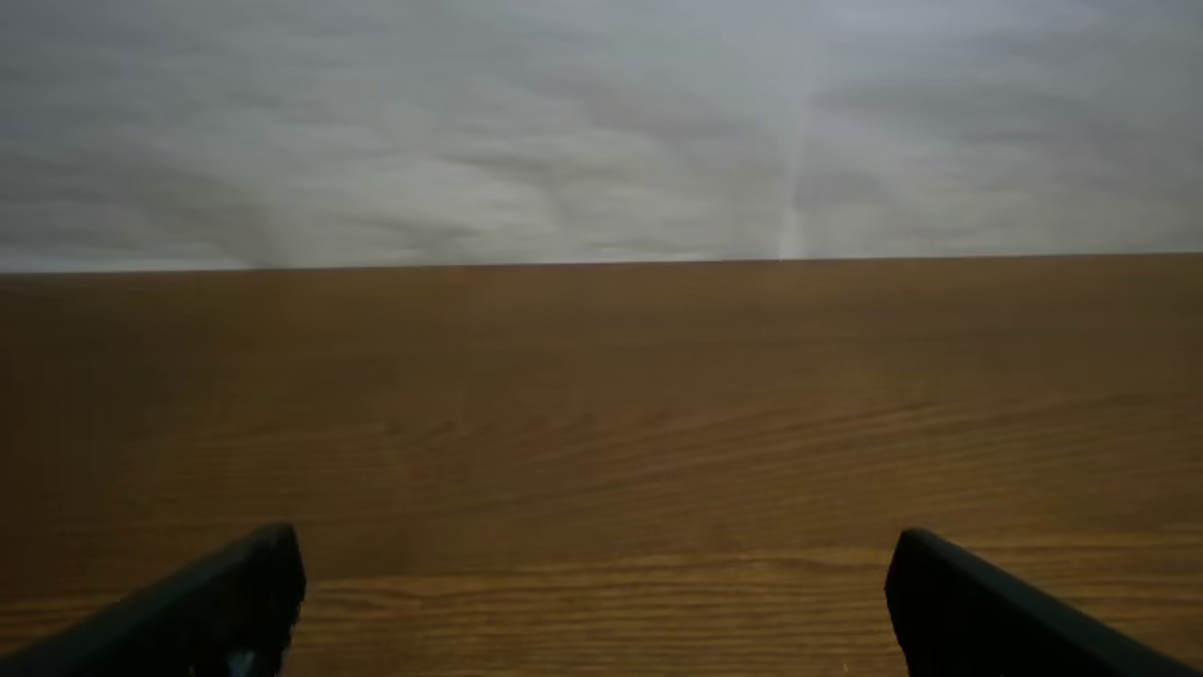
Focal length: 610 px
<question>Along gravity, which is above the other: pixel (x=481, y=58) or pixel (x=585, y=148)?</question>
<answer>Pixel (x=481, y=58).</answer>
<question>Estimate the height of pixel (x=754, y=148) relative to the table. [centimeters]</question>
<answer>11.7 cm.</answer>
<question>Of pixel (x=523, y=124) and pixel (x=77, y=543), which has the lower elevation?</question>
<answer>Pixel (x=77, y=543).</answer>
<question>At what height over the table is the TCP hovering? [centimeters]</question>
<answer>17.3 cm.</answer>
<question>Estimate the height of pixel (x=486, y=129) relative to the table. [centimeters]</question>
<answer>13.6 cm.</answer>
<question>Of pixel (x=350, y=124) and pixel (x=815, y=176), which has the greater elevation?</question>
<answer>Pixel (x=350, y=124).</answer>
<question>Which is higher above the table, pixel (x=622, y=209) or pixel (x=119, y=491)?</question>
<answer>Pixel (x=622, y=209).</answer>
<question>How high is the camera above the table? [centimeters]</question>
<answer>25.2 cm.</answer>
